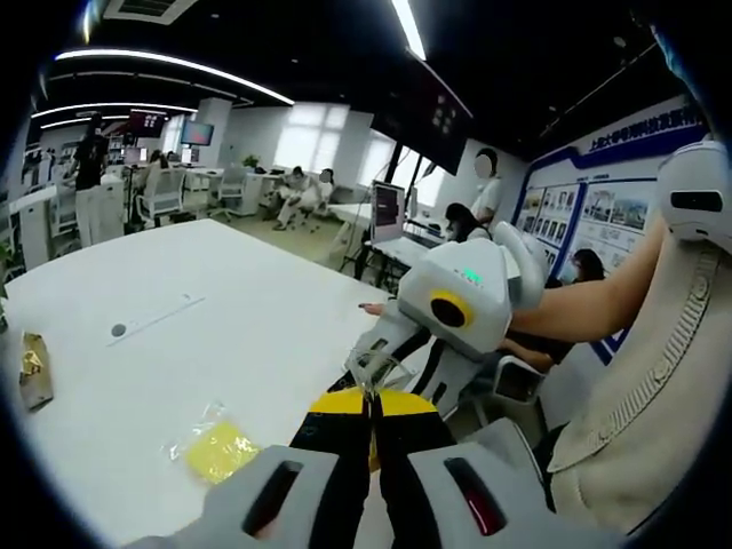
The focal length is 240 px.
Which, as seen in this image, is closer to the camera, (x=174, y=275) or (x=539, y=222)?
(x=174, y=275)

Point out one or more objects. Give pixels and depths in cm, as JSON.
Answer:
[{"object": "white tabletop", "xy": [206, 332], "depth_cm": 40.6}]

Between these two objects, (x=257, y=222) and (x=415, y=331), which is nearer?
(x=415, y=331)

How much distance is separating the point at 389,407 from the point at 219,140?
7.39 metres

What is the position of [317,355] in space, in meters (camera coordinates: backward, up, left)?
(-0.467, -0.164, 0.109)

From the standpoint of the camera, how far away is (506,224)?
14.1cm

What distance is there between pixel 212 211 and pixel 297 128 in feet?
9.32

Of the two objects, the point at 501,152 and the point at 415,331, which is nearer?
the point at 415,331

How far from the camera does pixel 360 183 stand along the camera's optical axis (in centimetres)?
483.9

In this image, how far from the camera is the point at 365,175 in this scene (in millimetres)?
4761

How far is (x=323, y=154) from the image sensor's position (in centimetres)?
482.2

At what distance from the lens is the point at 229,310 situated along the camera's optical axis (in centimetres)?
49.3

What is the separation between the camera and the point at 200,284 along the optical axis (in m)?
0.54

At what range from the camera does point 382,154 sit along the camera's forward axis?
4571mm

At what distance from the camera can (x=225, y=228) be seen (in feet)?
3.19

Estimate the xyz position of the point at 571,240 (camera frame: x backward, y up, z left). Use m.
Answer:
(-1.740, 0.327, -1.948)

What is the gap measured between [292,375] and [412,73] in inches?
37.36

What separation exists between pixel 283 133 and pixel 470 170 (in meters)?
4.35
